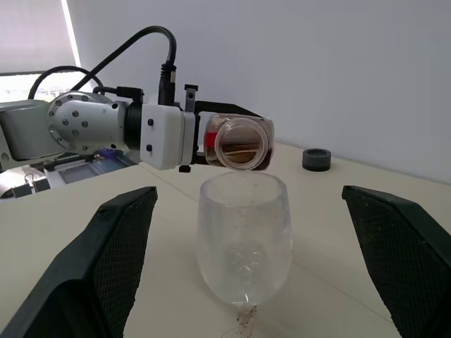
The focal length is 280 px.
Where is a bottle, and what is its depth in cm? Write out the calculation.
Pixel: (238, 141)
Opposite edges: (205, 138), (272, 146)
Apparent size = √((272 − 205)² + (146 − 138)²) = 67 px
True size ≈ 5.5 cm
Distance from the camera = focal length × true size ÷ apparent size = 280 × 5.5 ÷ 67 = 23.0 cm
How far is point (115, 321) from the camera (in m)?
0.07
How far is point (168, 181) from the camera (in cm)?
63.8
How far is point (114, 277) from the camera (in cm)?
6.6
